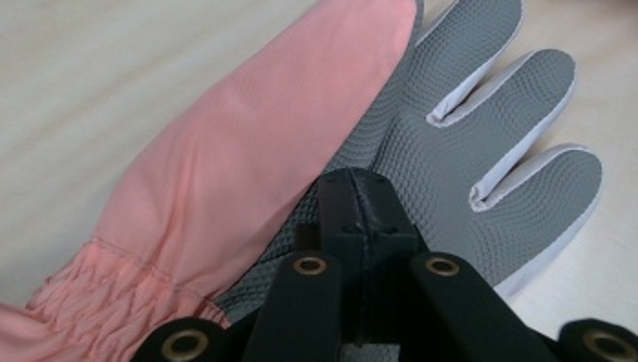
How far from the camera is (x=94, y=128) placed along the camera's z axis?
0.468 feet

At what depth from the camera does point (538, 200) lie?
0.406 feet

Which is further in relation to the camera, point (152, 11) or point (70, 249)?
point (152, 11)

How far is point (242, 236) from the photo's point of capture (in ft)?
0.374

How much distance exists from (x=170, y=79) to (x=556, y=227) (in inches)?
5.65

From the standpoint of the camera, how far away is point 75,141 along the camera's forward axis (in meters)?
0.141

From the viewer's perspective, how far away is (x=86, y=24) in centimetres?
15.8

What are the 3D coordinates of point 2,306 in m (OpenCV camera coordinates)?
(-0.085, 0.034, 0.106)

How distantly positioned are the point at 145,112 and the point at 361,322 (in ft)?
0.372

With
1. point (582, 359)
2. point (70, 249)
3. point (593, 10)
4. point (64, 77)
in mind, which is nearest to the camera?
point (582, 359)

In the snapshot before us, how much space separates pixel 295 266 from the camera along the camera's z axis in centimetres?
7.1

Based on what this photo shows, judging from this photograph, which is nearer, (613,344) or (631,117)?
(613,344)

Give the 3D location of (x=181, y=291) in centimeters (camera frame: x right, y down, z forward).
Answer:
(-3.7, 3.0, 10.7)

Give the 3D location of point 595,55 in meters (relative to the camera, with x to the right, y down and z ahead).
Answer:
(0.123, -0.056, 0.176)

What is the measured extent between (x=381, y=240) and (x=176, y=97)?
0.107m

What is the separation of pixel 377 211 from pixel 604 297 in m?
0.106

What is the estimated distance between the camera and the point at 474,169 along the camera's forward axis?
125 millimetres

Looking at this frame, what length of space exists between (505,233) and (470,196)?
15mm

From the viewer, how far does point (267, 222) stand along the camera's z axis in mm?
116

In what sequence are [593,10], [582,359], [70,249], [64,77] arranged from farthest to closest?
[593,10]
[64,77]
[70,249]
[582,359]

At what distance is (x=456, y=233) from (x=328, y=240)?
0.050 metres

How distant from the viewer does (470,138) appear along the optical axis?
0.131 meters

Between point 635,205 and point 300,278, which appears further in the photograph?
point 635,205
